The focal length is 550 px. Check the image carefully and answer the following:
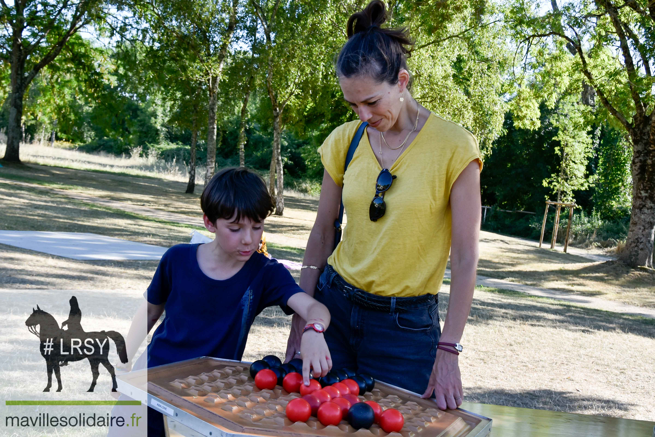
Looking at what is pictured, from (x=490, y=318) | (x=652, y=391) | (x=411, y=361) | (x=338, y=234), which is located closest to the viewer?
(x=411, y=361)

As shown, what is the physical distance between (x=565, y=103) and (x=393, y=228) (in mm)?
25692

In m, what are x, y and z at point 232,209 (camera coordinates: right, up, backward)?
(-0.37, 0.03, -2.18)

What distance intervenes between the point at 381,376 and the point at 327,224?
0.71m

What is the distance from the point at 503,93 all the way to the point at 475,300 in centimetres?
1421

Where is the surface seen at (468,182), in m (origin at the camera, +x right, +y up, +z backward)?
(0.48, 0.12, -1.90)

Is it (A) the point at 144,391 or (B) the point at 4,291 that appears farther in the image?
(B) the point at 4,291

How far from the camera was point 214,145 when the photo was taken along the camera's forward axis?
19469 mm

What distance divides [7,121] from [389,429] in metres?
35.5

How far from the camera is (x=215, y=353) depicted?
217 centimetres

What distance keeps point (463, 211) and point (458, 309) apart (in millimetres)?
337

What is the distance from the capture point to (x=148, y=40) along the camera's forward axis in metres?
18.1

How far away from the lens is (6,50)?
76.4 ft

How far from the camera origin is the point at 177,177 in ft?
114

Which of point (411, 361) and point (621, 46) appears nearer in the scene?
point (411, 361)

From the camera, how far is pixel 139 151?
43.8 metres

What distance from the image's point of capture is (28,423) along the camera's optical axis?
2.97 meters

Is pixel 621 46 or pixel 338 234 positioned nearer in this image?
pixel 338 234

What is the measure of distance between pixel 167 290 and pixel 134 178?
94.1ft

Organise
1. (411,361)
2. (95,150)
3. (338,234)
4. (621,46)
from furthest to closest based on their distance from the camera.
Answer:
(95,150)
(621,46)
(338,234)
(411,361)

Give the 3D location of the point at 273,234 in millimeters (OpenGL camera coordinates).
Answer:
(-1506, -456, -15398)

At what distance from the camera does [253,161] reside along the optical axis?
46.8 meters

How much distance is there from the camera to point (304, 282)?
7.93 ft
